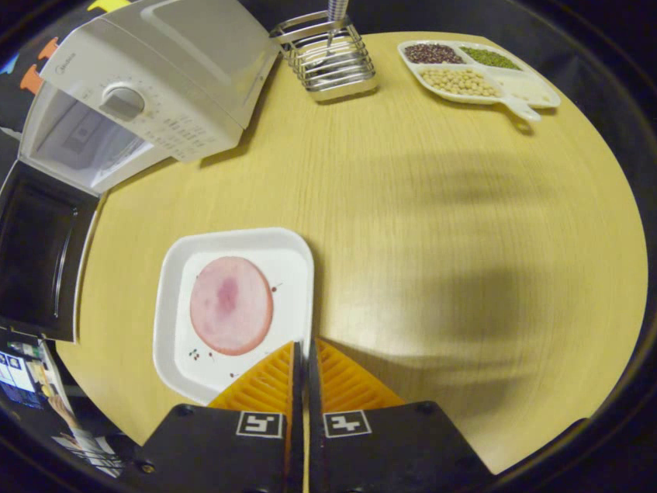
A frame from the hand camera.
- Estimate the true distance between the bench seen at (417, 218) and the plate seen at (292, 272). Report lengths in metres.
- 0.094m
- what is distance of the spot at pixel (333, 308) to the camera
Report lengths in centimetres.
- 15.2cm
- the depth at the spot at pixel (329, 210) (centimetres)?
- 17.6cm
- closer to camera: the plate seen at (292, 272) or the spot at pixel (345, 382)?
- The spot at pixel (345, 382)
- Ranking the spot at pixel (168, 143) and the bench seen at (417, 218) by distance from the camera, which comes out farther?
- The spot at pixel (168, 143)
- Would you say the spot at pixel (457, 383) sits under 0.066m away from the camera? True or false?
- False
